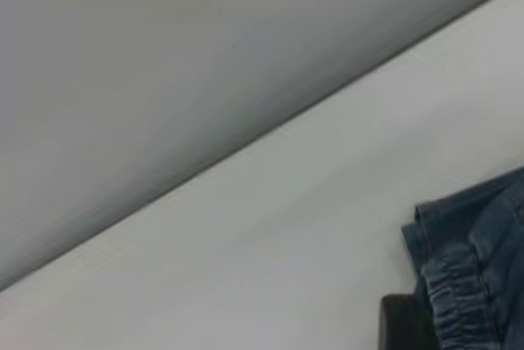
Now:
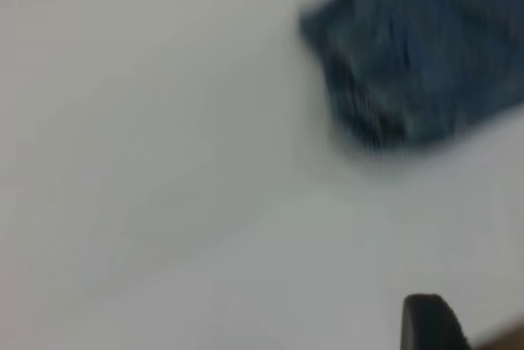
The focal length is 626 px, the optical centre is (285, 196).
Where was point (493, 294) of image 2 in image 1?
out of view
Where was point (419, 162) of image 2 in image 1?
out of view
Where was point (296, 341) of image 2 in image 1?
out of view
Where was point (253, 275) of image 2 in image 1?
out of view
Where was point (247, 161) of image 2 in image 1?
out of view
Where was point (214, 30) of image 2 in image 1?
[335, 327]
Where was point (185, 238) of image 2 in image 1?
out of view
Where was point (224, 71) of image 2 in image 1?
out of view
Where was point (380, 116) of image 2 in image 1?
out of view
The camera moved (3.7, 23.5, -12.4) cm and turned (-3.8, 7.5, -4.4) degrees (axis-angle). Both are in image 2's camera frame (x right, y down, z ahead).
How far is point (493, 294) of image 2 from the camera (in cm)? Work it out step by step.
Same point in image 1: out of view, so can't triangulate
Depth by eye ≈ 49.3 cm
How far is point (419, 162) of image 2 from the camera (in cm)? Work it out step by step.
Same point in image 1: out of view, so can't triangulate
Depth by eye ≈ 54.4 cm
